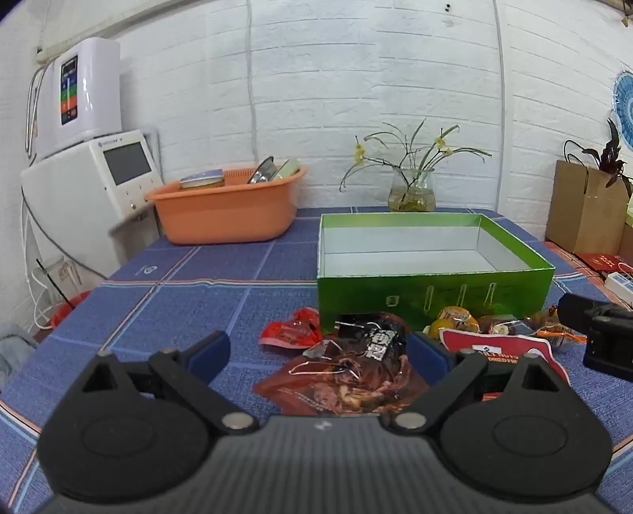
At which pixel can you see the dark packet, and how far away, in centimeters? (356, 368), 20.9 cm
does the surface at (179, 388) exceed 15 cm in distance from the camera no
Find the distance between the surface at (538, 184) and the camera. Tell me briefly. Close to 68.2 cm.
